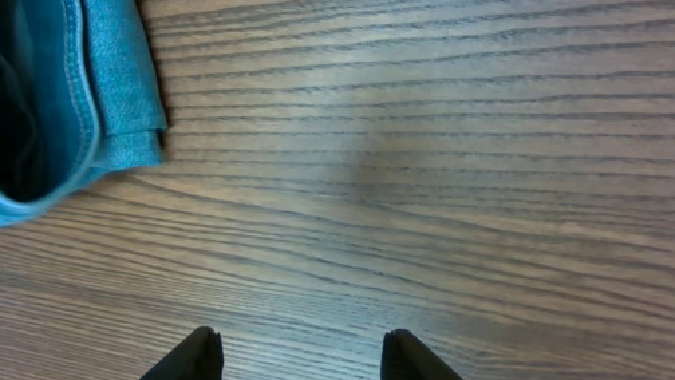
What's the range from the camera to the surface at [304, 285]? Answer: Approximately 23.6 cm
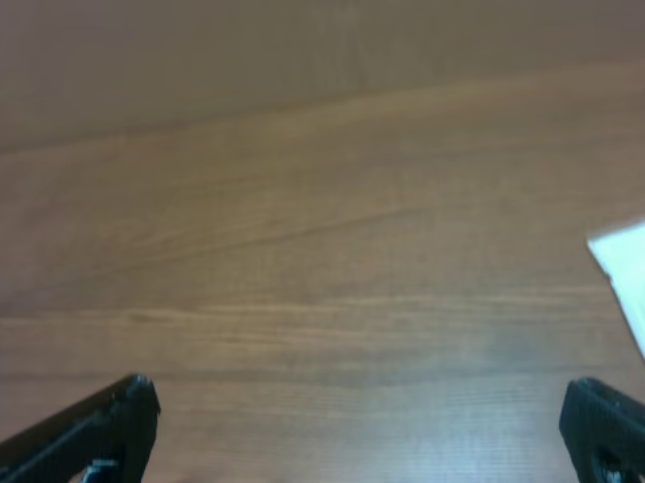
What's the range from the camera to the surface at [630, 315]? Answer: Approximately 33.8 cm
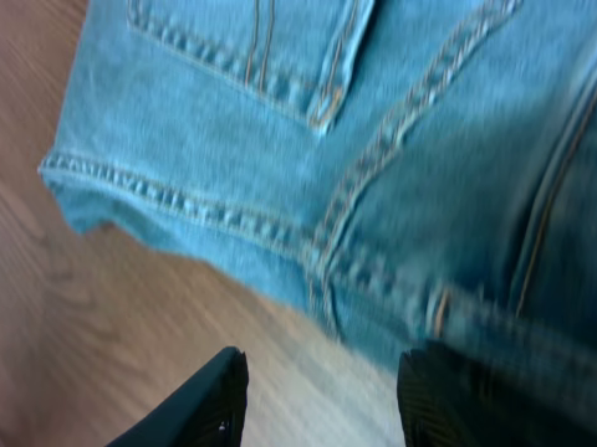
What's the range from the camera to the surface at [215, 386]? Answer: Approximately 7.3 cm
